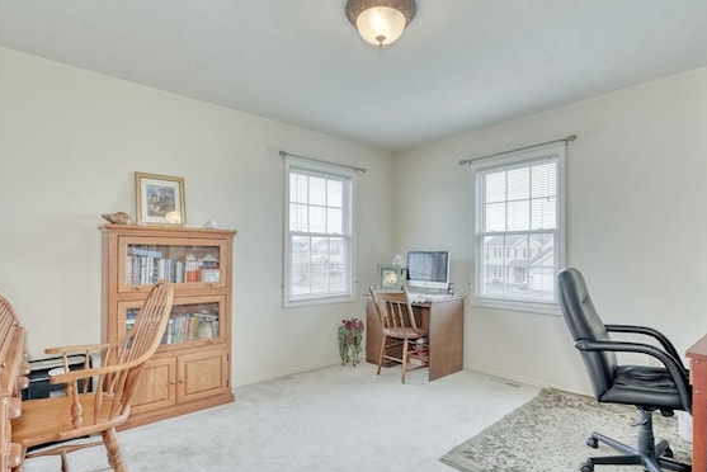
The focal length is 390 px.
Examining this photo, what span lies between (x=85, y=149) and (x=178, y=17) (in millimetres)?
1296

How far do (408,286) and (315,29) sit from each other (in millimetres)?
3080

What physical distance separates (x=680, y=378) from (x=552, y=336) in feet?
5.63

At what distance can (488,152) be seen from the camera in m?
4.01

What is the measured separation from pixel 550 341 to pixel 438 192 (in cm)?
194

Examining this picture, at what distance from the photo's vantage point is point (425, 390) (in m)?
3.41

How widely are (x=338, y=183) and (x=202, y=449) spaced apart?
2953 millimetres

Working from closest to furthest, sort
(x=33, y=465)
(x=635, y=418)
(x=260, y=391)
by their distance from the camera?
(x=33, y=465), (x=635, y=418), (x=260, y=391)

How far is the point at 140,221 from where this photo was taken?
3054 millimetres

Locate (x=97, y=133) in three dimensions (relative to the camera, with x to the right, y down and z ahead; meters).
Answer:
(-1.87, -0.74, 2.93)

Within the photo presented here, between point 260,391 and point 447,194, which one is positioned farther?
point 447,194

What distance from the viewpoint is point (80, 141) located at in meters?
2.87

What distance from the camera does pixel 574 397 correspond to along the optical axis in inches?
124

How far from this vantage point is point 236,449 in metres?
2.34

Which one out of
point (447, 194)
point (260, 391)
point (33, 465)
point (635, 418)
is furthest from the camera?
point (447, 194)

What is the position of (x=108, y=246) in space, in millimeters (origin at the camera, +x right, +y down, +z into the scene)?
(-1672, 77, 2712)

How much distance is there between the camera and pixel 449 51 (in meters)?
2.54

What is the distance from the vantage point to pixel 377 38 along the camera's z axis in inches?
82.8

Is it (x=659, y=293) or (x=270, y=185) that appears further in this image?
(x=270, y=185)

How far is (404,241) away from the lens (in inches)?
191

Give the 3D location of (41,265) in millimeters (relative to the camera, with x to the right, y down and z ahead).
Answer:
(-2095, 204, 2669)

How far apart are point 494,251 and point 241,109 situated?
110 inches
